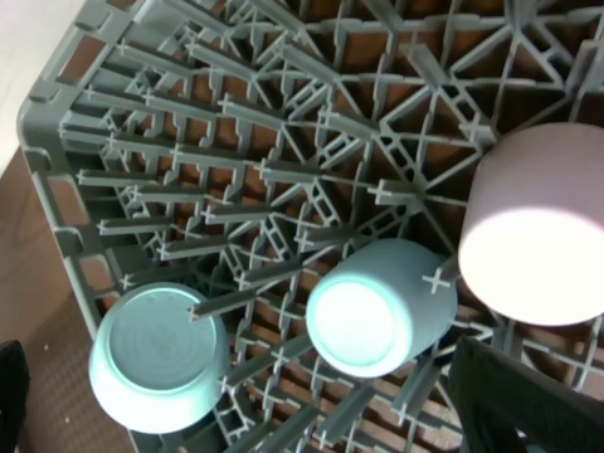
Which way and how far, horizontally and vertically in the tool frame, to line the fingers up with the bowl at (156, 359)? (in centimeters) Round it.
Left by 7 cm; down by 15 cm
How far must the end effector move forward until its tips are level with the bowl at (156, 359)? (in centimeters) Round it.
Approximately 16 cm
